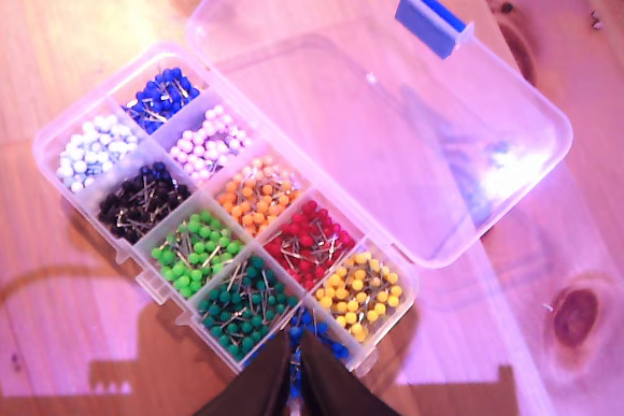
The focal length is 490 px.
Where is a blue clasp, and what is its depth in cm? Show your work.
Position in the image: (430, 15)
Edge pixels: (415, 35), (441, 4)
Size in the image = √((441 − 415)² + (35 − 4)²) = 40 px
Physical size ≈ 1.3 cm
Distance = focal length × physical size ÷ size in the image = 490 × 1.3 ÷ 40 = 15.9 cm
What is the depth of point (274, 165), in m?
0.17
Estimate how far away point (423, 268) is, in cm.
18.0
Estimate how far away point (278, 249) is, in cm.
16.9
